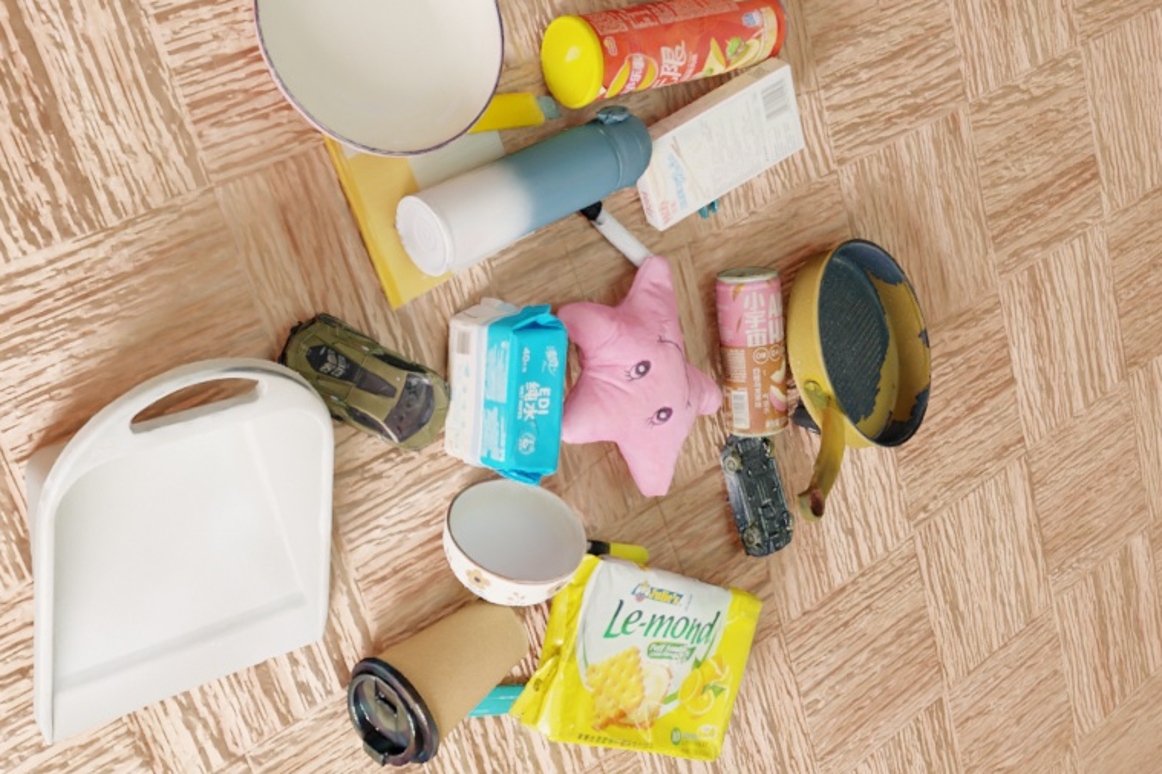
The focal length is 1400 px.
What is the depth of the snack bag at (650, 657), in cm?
121.5
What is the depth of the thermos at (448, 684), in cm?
109.7
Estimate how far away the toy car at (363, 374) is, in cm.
105.3
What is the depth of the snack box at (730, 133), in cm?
119.2
